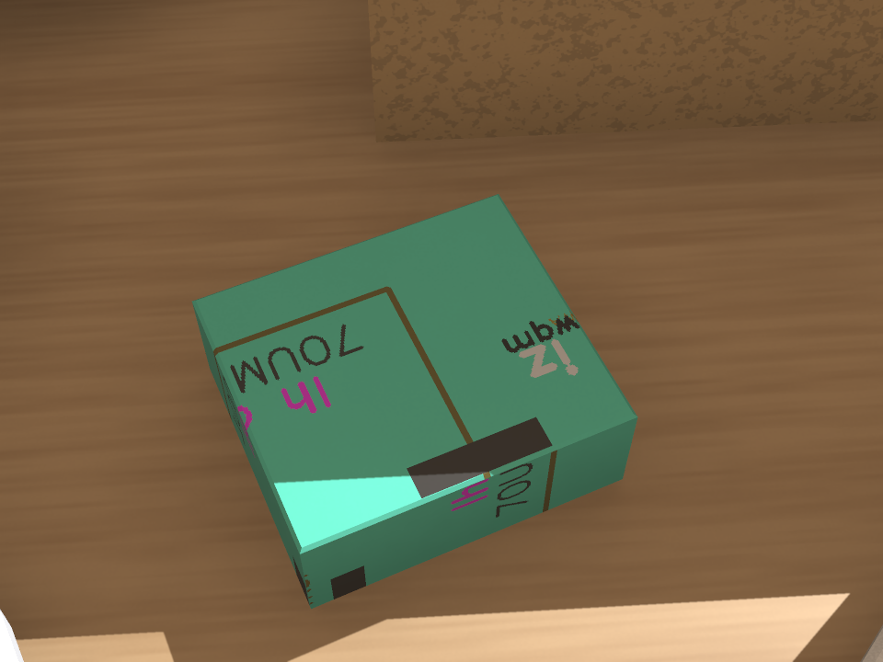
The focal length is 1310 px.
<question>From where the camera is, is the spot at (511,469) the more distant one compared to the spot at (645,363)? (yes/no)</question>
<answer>No.</answer>
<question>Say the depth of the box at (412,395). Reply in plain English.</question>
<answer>11.1 inches.</answer>
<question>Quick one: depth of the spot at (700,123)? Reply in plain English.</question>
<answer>It's 14.4 inches away.</answer>
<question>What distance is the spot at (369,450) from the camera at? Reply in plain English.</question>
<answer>10.8 inches or so.</answer>
